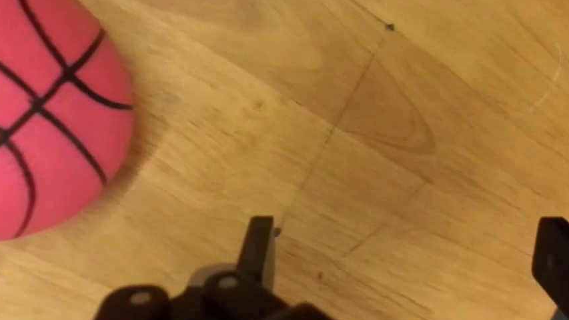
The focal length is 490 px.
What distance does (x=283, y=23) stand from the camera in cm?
30.3

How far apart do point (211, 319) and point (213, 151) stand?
0.644 ft

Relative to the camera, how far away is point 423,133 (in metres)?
0.332

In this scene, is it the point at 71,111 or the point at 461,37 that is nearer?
the point at 71,111

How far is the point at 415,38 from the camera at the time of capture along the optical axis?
324mm

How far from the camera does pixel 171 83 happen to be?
29.1cm

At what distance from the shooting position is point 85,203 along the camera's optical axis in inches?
8.50

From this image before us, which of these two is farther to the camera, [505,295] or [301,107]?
[505,295]

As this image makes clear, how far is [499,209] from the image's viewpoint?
352mm

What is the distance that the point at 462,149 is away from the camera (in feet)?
1.115

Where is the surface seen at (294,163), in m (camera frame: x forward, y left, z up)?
(0.314, -0.007, -0.002)

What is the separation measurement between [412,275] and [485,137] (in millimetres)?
112

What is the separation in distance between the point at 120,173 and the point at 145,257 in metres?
0.053

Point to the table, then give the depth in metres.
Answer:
(345, 170), 0.322 metres

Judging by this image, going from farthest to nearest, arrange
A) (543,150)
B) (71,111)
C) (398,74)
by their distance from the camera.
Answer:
(543,150), (398,74), (71,111)

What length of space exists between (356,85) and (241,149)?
86 mm

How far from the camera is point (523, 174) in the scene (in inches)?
13.91

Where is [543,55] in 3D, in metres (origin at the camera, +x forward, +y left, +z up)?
(0.347, -0.189, 0.077)

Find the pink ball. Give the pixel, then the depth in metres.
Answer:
[7, 95], 0.173 metres
